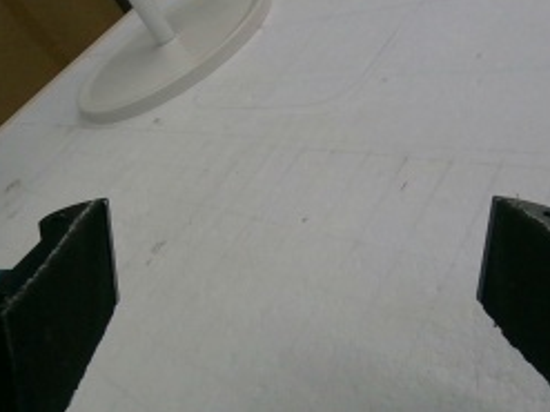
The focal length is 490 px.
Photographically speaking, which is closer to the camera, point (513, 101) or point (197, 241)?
point (513, 101)

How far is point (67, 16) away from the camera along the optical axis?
1.832 metres

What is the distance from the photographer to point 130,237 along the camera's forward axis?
0.885 feet

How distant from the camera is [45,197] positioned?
14.33 inches

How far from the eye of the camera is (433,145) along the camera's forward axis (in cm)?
21.1

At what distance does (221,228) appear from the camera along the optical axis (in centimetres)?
23.8

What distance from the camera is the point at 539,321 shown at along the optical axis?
85mm

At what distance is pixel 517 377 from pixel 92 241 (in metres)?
0.117

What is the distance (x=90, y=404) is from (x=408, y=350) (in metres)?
0.132

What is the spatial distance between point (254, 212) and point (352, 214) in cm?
5.2

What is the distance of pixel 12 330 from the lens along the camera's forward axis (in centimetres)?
6.2

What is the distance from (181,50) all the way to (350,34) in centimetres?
16.8

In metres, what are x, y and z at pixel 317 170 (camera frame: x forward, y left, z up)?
(0.236, -0.020, 0.017)

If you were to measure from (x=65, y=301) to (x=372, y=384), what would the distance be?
106 millimetres

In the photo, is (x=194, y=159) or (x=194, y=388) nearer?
(x=194, y=388)

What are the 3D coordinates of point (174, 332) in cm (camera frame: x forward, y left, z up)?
(20.4, 4.3, -5.4)

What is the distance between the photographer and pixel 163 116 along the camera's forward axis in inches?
14.29

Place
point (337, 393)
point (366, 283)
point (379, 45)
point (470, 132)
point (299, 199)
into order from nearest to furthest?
point (337, 393), point (366, 283), point (470, 132), point (299, 199), point (379, 45)

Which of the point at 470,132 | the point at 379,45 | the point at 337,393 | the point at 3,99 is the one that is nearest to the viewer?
the point at 337,393

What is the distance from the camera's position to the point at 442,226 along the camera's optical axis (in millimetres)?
181

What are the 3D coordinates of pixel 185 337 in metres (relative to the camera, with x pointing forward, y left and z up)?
(0.199, 0.037, -0.054)

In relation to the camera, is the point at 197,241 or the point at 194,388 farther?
the point at 197,241

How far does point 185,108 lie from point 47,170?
0.141 m
